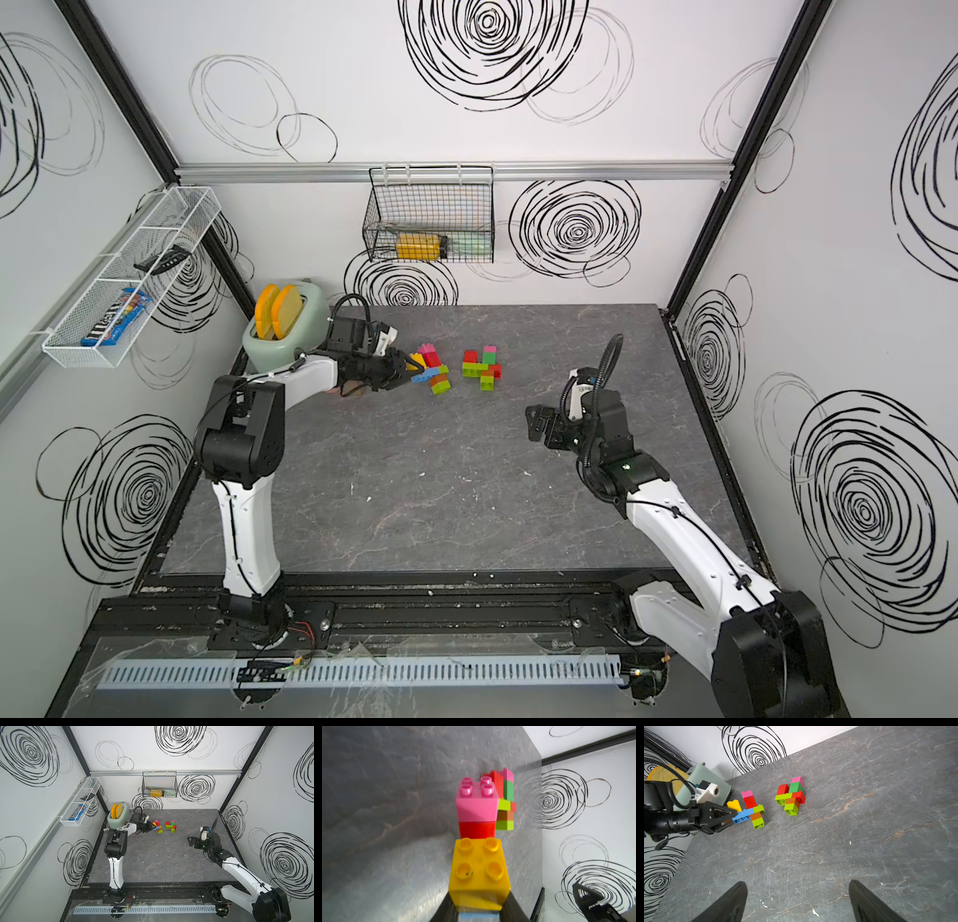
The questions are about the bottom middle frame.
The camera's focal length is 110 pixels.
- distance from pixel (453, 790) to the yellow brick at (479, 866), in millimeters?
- 121 millimeters
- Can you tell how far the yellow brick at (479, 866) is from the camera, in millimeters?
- 69 millimeters
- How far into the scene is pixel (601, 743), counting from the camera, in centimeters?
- 49 centimeters
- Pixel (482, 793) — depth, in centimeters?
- 9 centimeters
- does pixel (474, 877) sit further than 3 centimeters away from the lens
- yes
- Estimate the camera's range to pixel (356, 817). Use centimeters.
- 9 centimeters
